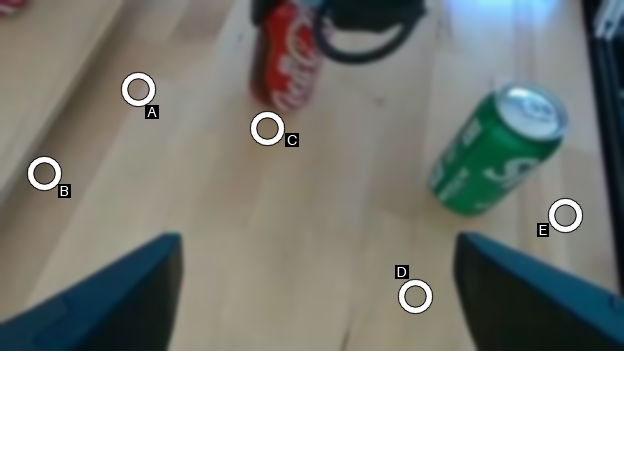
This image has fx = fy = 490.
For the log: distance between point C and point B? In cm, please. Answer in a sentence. Measured in 3D, the distance from point C to point B is 20.4 cm.
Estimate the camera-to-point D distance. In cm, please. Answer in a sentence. Point D appears at a camera distance of 40.9 cm.
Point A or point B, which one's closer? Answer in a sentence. In this photo, of point B and point A, the one closer to the camera is point B.
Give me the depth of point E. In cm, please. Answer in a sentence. Measured from the camera, point E is 48.4 cm away.
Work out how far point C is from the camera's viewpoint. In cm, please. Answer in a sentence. In this image, the depth of point C is roughly 46.7 cm.
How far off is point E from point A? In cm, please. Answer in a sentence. Measured in 3D, the distance from point A to point E is 42.9 cm.
